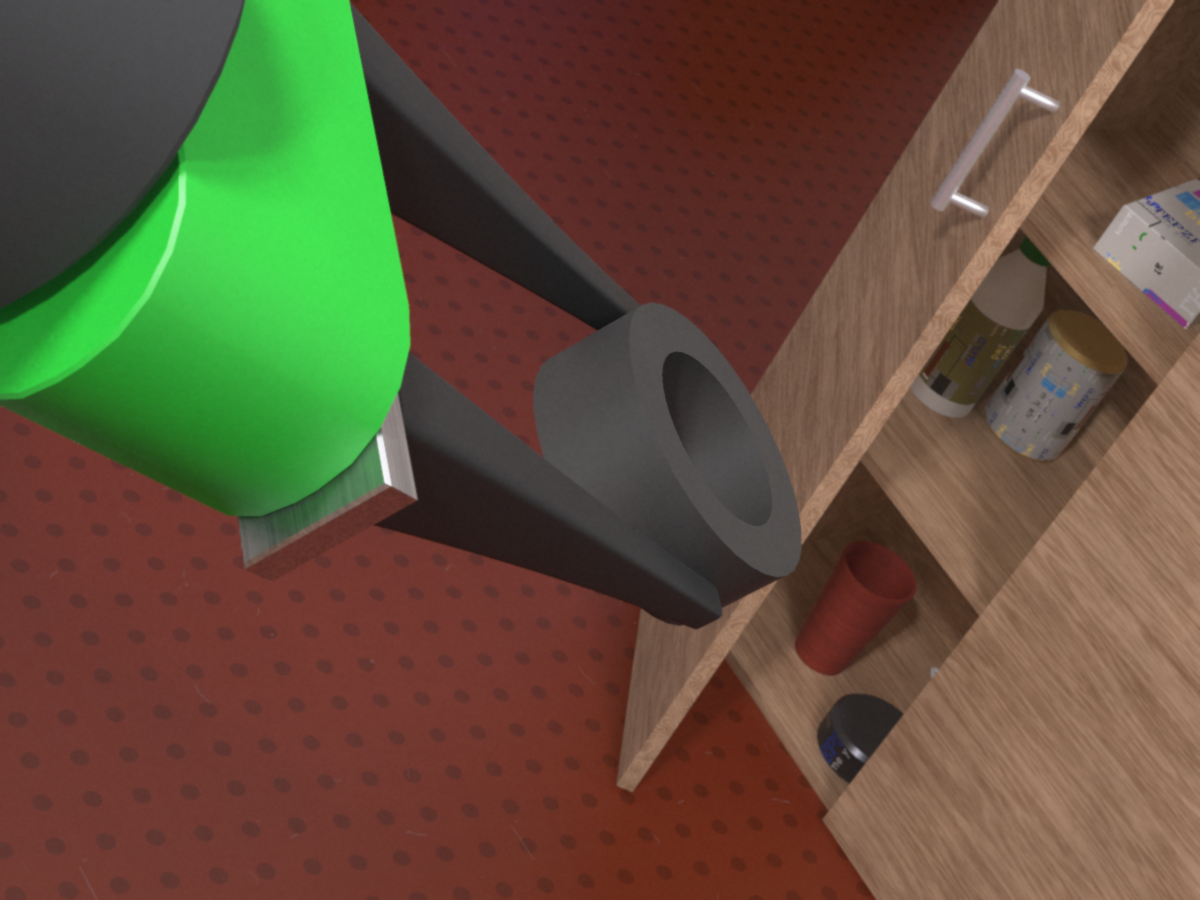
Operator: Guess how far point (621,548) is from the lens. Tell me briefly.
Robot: Approximately 329 millimeters.
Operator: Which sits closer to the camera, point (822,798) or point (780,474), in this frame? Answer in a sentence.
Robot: That's point (780,474).
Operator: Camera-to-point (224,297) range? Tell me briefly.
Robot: 248 millimeters or so.
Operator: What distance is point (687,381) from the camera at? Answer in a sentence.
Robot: That's 384 millimeters.
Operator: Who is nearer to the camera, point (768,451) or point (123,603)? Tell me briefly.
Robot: Point (768,451), it seems.
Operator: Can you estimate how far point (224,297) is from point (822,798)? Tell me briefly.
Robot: 1655 millimeters or so.
